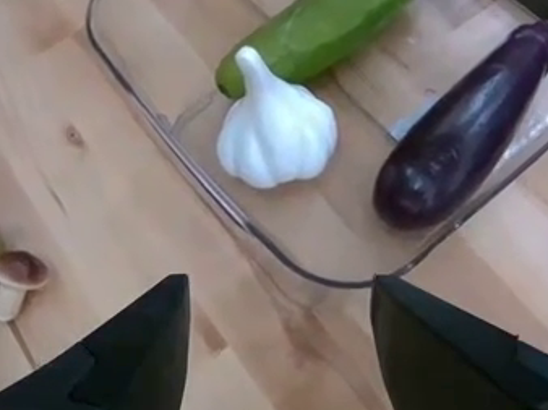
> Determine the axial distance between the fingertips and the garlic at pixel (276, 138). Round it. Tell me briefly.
Estimated 15 centimeters.
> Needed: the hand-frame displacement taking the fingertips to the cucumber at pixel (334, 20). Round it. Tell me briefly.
I'd say 4 centimeters right, 5 centimeters up and 20 centimeters forward.
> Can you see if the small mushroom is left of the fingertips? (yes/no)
Yes
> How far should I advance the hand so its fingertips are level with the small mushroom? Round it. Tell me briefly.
The small mushroom is 14 centimeters ahead.
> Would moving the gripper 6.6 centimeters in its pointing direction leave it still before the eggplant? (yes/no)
Yes
